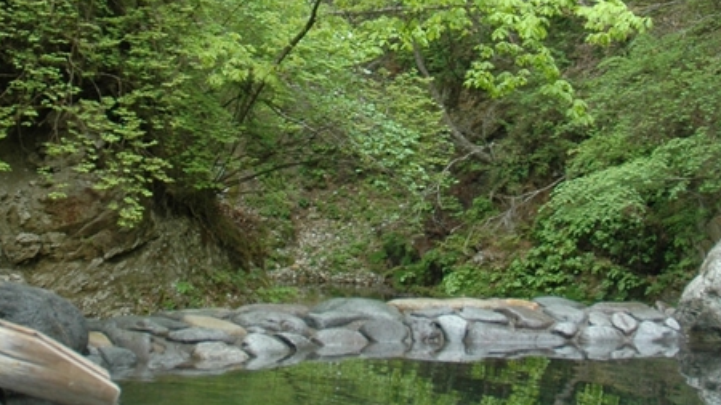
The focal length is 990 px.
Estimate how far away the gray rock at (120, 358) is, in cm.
759.0
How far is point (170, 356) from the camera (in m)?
8.000
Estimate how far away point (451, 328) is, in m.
9.688
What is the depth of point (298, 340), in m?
8.836
